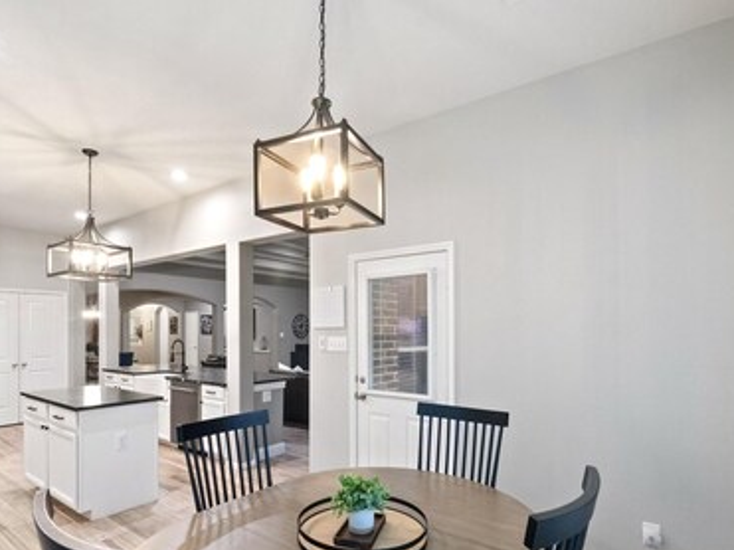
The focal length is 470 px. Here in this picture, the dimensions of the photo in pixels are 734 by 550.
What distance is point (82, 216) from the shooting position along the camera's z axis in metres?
6.00

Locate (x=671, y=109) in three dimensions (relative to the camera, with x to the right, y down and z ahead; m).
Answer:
(1.56, -0.83, 2.63)

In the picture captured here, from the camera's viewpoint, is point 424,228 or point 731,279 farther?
point 424,228

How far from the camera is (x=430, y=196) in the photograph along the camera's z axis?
135 inches

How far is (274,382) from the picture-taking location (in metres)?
5.30

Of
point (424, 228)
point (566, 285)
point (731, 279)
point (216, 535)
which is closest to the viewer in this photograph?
point (216, 535)

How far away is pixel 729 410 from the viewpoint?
7.54ft

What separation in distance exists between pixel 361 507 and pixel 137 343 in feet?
42.9

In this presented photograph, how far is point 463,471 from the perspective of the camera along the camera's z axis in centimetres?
229

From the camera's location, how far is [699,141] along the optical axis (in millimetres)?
2530

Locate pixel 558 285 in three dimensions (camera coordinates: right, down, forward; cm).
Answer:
(112, 9, 283)

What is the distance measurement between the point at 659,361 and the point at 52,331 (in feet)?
24.8

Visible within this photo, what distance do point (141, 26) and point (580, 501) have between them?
2.78 meters

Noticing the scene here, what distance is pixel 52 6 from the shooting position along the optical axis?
7.52 ft

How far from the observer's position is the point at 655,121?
8.74 feet

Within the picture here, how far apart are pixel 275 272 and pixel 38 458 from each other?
575 cm

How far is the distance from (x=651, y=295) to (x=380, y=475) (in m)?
1.71

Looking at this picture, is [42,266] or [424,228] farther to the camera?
[42,266]

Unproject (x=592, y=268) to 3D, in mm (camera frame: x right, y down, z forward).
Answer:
(1258, -14, 2739)

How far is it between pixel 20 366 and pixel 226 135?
5.22m

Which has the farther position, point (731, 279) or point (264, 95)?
point (264, 95)

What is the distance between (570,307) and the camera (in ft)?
9.13

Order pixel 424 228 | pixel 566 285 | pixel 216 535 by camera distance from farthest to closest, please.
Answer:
pixel 424 228
pixel 566 285
pixel 216 535
